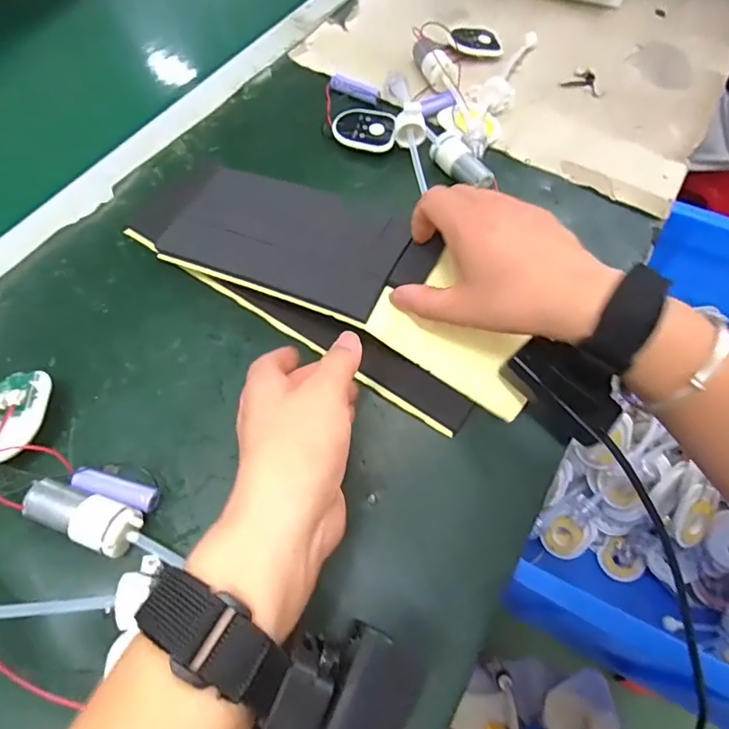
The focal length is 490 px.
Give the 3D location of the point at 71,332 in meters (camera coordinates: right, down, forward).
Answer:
(-0.209, -0.023, 0.347)

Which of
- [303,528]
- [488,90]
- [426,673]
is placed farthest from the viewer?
[488,90]

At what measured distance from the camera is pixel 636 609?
515mm

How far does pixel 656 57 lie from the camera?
526 mm

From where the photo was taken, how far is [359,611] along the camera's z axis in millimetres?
273

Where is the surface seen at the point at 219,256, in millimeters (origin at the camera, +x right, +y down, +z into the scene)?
(-100, -75, 337)

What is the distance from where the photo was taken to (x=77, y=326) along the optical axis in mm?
348

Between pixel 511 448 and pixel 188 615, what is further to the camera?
pixel 511 448

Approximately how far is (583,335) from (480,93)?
0.332m

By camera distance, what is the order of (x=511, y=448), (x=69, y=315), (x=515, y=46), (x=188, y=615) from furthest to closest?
(x=515, y=46) > (x=69, y=315) > (x=511, y=448) > (x=188, y=615)

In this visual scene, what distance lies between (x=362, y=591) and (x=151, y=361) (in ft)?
0.684

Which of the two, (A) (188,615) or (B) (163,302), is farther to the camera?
(B) (163,302)

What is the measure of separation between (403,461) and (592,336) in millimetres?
138

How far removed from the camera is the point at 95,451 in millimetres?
308

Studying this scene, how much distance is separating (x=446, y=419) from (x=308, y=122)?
0.307 m

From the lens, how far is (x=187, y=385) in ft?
1.089

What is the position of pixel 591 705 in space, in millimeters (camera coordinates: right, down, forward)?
(182, 274, 390)

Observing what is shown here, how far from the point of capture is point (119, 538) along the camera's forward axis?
0.877 feet

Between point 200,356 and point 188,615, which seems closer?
point 188,615

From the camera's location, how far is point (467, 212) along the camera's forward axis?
10.33 inches

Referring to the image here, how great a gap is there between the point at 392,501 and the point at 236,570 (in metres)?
0.149

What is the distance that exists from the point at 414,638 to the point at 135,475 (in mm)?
192

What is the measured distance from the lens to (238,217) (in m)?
0.353
